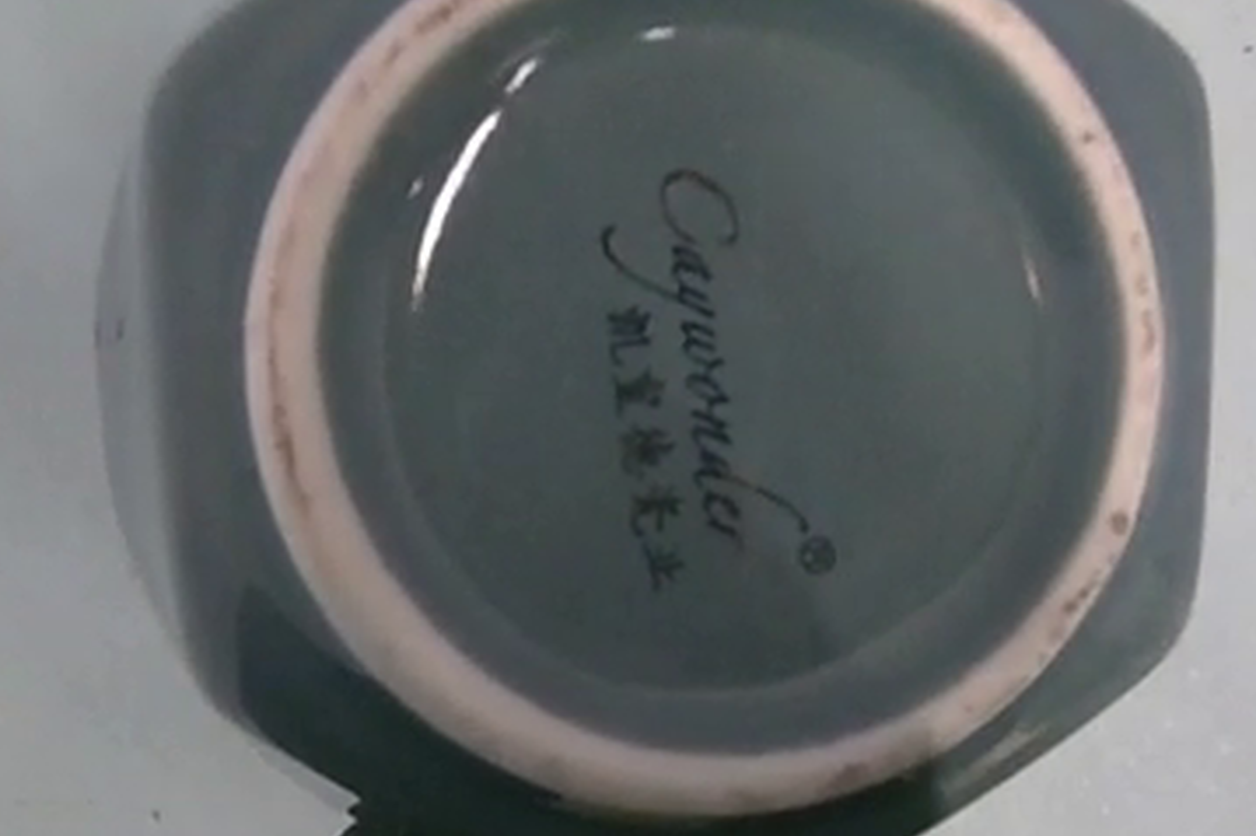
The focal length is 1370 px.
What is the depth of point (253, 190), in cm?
6.5
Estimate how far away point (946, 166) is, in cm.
6.8
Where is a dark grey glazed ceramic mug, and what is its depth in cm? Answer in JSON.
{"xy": [652, 323], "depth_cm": 6.9}
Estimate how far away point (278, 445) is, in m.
0.066
